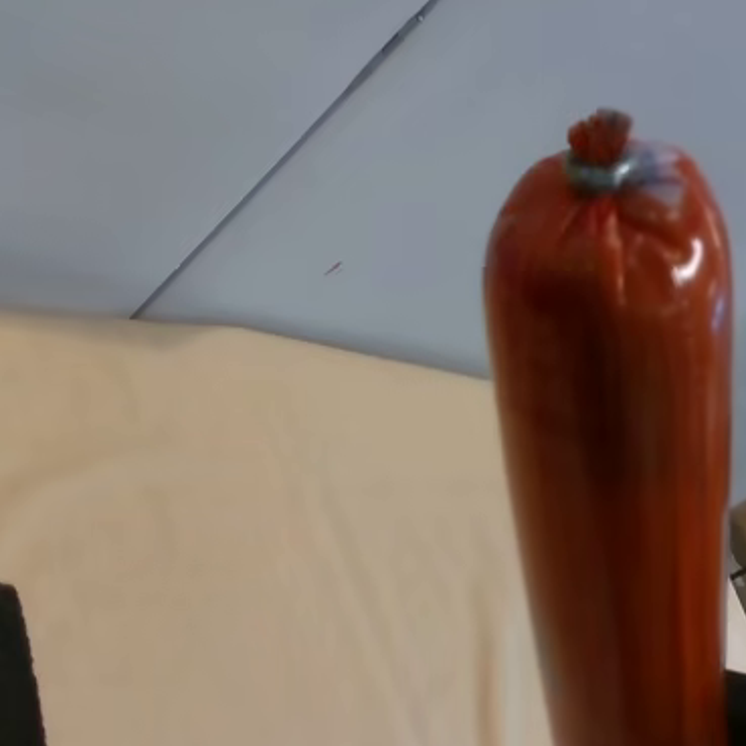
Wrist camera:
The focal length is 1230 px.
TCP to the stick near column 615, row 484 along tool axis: 1.0 in.
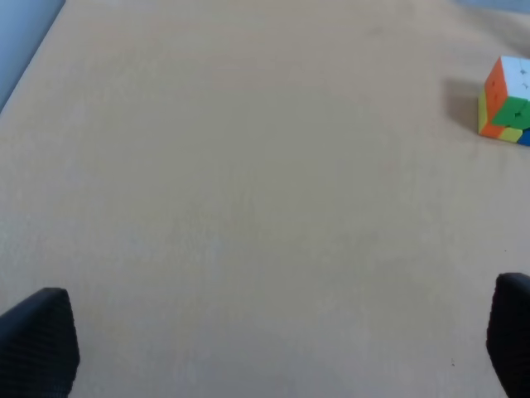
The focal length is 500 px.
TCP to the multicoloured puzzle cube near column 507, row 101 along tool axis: 13.5 in.
